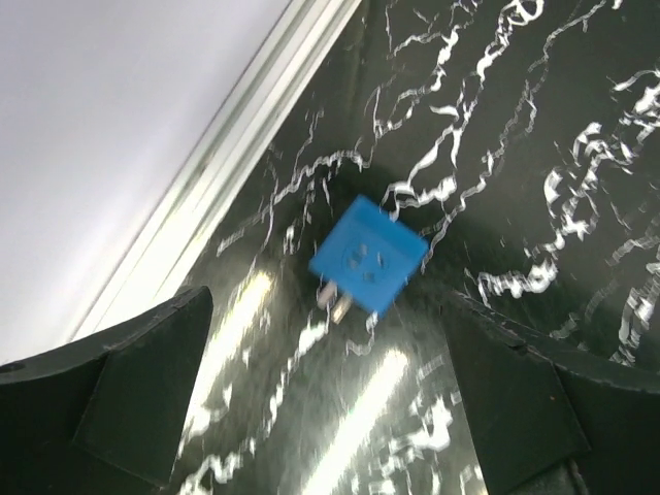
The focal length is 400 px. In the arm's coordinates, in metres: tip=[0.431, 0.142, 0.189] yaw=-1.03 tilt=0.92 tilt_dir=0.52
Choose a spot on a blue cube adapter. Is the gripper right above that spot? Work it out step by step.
Blue cube adapter: at (369, 255)
Where the gripper would land: (321, 288)
Gap right in the picture: about 0.031 m
Gap up in the picture: about 0.025 m
Picture right, in the arm's axes = (cos(yaw), sin(yaw)) = (cos(-1.03), sin(-1.03)) = (0.515, -0.857)
Picture up, in the arm's axes = (-sin(yaw), cos(yaw)) = (0.857, 0.515)
Move = gap right * picture right + gap up * picture up = 0.031 * (0.515, -0.857) + 0.025 * (0.857, 0.515) = (0.037, -0.014) m
Goal = tip + move = (0.431, 0.142) + (0.037, -0.014) = (0.468, 0.128) m
Distance to move = sqrt(0.037^2 + (-0.014)^2) = 0.040 m
Lined up (within 0.02 m)? 0.040 >= 0.02, so no
